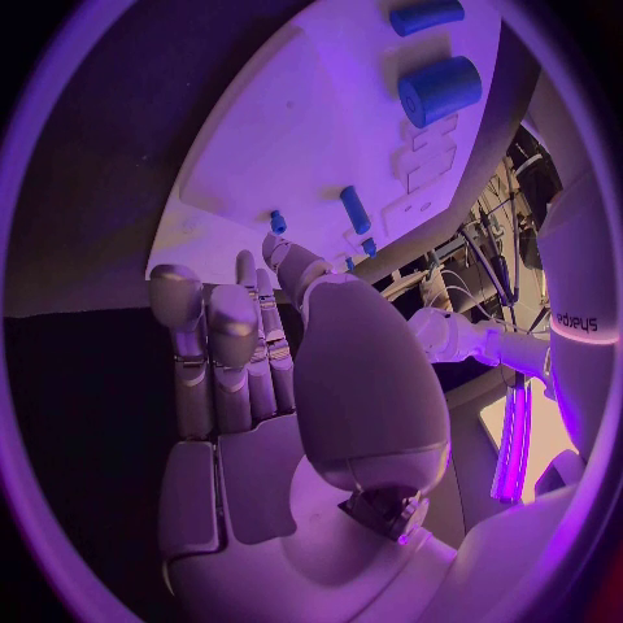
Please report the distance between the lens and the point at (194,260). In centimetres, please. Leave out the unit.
17.3

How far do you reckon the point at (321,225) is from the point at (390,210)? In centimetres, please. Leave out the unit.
11.2

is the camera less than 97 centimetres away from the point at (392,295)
nope

